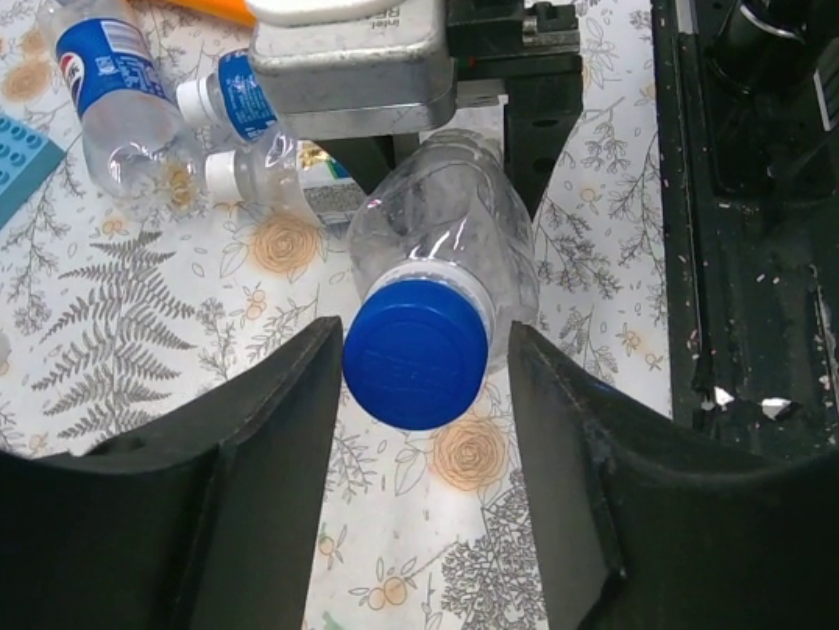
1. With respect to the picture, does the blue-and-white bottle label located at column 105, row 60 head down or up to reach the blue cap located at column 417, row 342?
Down.
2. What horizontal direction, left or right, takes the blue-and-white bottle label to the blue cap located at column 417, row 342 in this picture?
Right.
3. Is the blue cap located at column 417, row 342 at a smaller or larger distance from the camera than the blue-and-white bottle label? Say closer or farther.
Closer.
